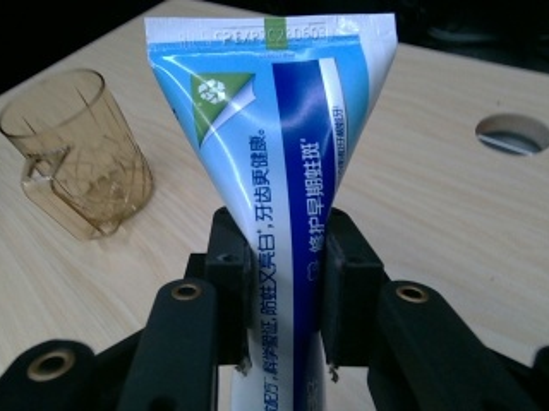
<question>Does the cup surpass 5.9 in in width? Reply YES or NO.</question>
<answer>NO</answer>
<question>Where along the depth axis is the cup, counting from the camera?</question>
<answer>10.1 in</answer>
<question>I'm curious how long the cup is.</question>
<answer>4.9 in</answer>
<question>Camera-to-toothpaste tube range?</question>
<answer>3.2 in</answer>
